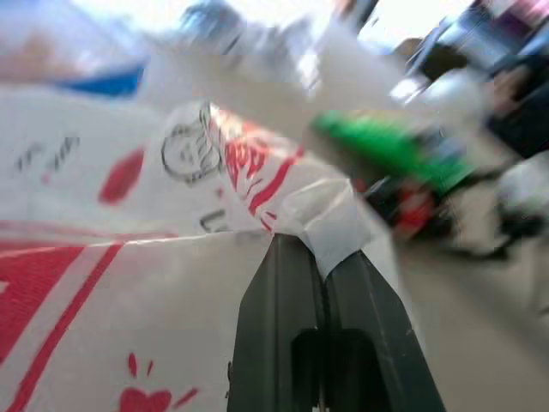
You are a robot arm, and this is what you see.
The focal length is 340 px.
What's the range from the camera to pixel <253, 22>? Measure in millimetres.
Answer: 487 millimetres.
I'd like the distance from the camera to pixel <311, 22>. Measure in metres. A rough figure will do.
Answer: 0.52 metres.
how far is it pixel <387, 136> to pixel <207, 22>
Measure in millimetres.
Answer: 298 millimetres.
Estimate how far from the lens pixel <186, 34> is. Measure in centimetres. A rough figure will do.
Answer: 44 centimetres.
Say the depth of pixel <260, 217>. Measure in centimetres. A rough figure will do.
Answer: 10 centimetres.
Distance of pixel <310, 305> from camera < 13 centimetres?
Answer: Yes.
